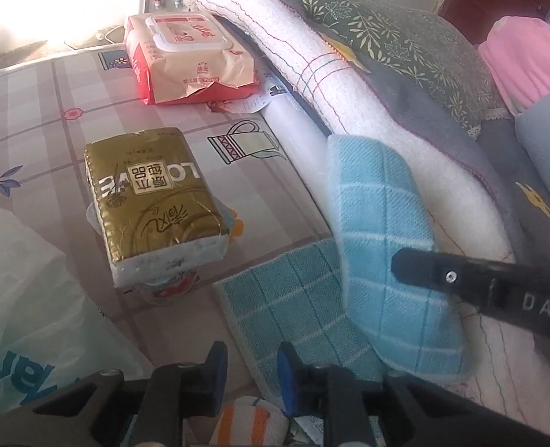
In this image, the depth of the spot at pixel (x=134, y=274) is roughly 5.3 inches.
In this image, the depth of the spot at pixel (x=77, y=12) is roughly 48.1 inches.
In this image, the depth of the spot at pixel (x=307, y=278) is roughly 9.4 inches.
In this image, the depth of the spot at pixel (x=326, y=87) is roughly 11.5 inches.
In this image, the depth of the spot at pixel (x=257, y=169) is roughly 11.6 inches.
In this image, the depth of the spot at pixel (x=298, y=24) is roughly 12.3 inches.
